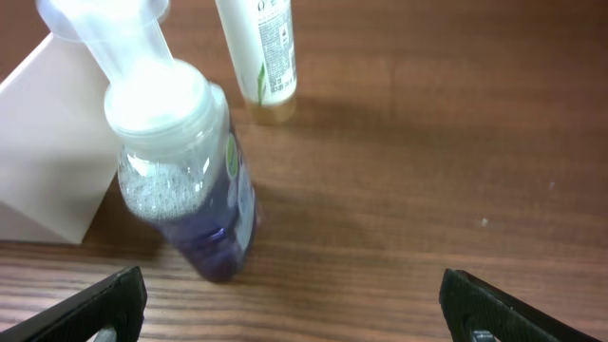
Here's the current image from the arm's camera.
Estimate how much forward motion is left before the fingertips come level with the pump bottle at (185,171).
Approx. 1.8 in.
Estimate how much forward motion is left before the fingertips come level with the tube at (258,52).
Approx. 6.4 in.
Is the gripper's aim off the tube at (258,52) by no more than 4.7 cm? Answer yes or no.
No.
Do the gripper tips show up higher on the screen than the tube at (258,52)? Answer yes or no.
No.
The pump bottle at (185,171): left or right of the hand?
Left.
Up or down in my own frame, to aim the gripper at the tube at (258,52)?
Up.
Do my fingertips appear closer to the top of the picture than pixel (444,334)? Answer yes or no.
Yes.
